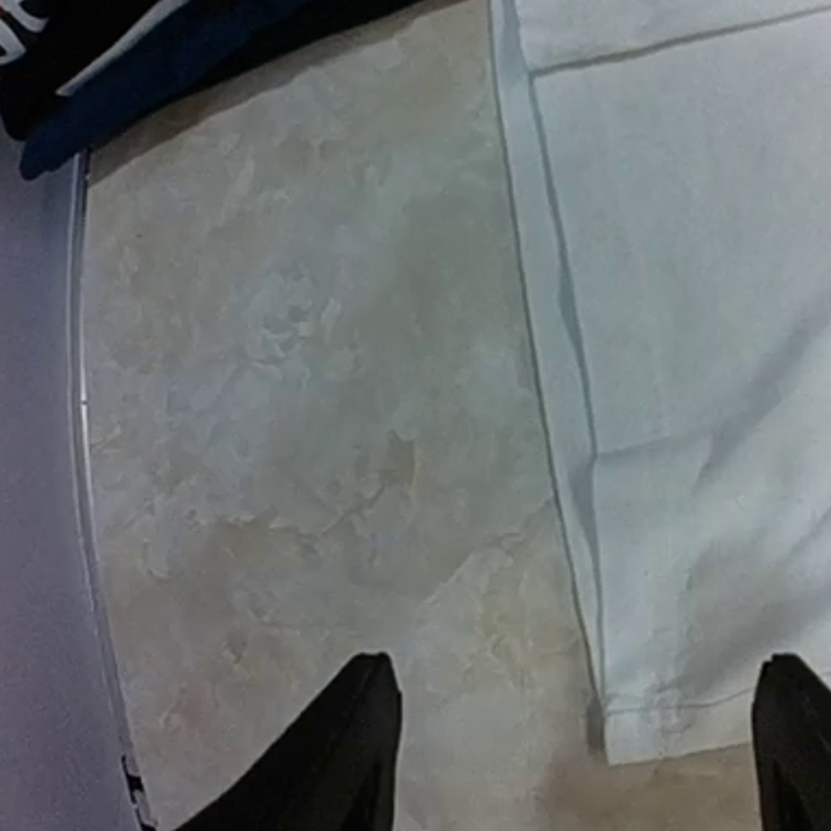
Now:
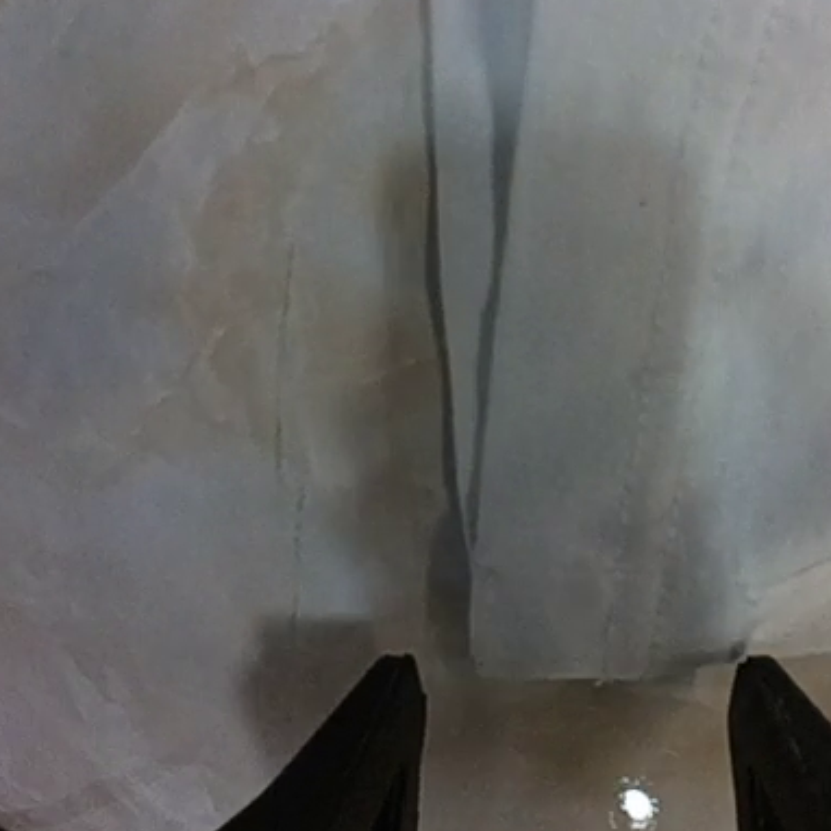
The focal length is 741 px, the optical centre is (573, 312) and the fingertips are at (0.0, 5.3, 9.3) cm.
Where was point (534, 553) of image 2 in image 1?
[627, 705]
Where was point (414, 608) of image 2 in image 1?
[582, 743]
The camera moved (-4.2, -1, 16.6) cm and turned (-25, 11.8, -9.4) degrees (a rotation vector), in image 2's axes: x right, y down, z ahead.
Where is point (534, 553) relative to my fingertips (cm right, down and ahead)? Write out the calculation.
Match in image 1: (627, 705)
Lens distortion: too large to triangulate
Depth ≈ 9.9 cm
Right of the camera ≈ -0.5 cm
Down from the camera ≈ 3.4 cm
From the fingertips = (right, down, depth) - fingertips = (-0.5, 3.4, 9.9) - (0.0, 5.3, 9.3) = (-0.5, -1.9, 0.6) cm
Between the fingers? maybe
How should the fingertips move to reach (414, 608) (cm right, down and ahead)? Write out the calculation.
Match in image 1: (582, 743)
Lens distortion: too large to triangulate
Depth ≈ 10.3 cm
Right of the camera ≈ -2.4 cm
Down from the camera ≈ 4.4 cm
From the fingertips = (right, down, depth) - fingertips = (-2.4, 4.4, 10.3) - (0.0, 5.3, 9.3) = (-2.4, -0.9, 1.0) cm
Between the fingers? maybe
